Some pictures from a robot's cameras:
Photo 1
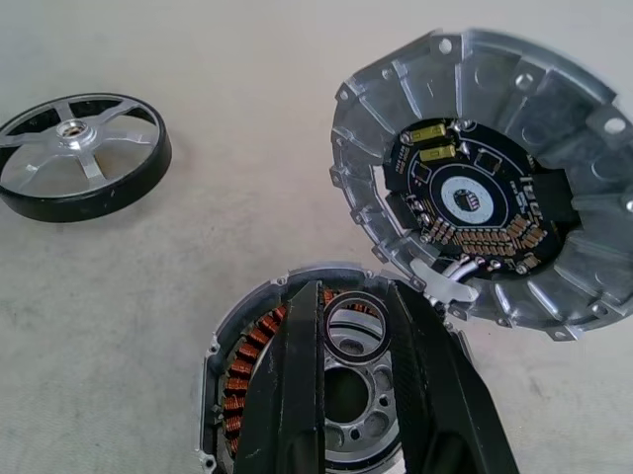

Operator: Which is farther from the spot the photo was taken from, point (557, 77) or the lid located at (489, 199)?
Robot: the lid located at (489, 199)
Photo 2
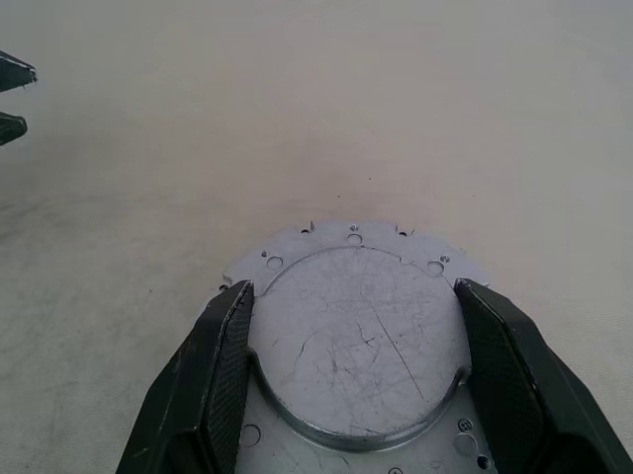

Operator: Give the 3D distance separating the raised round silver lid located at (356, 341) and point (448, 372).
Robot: 2.1 cm
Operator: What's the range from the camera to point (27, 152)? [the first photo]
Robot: 20.4 cm
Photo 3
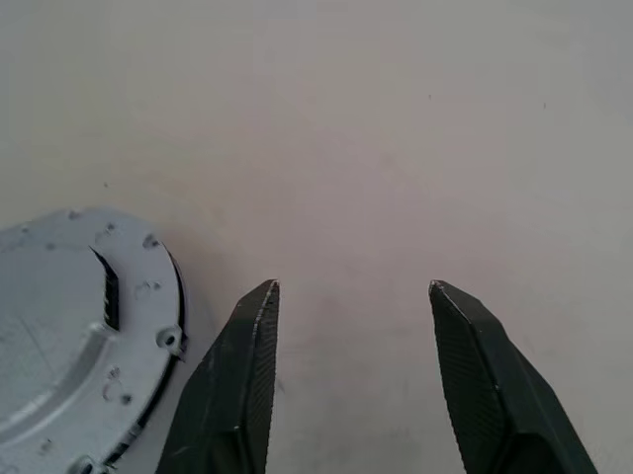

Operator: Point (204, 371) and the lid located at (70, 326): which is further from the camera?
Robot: the lid located at (70, 326)
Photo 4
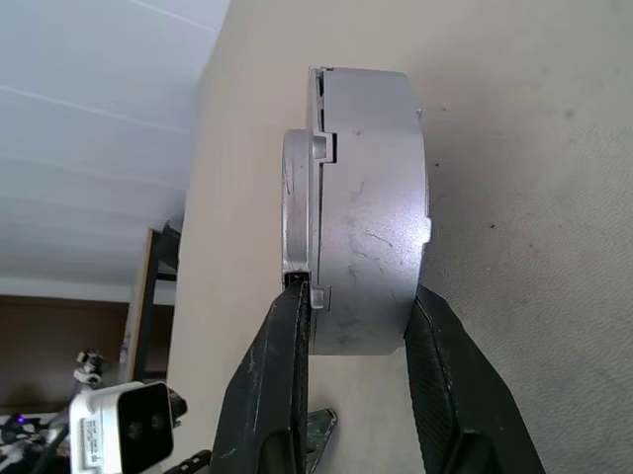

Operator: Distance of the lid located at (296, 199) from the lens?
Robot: 9.2 cm
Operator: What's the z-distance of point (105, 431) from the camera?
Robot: 18.5 cm
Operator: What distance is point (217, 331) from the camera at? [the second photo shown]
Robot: 7.8 cm
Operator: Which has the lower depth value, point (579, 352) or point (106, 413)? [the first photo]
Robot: point (106, 413)
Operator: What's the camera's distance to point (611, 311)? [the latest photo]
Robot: 9.1 cm
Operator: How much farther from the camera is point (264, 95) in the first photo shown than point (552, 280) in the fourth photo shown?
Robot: 16.9 cm
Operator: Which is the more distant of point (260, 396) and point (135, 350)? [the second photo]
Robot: point (135, 350)
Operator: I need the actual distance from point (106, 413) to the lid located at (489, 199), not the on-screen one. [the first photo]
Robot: 14.6 cm
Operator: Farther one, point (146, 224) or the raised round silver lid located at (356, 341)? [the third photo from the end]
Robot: point (146, 224)
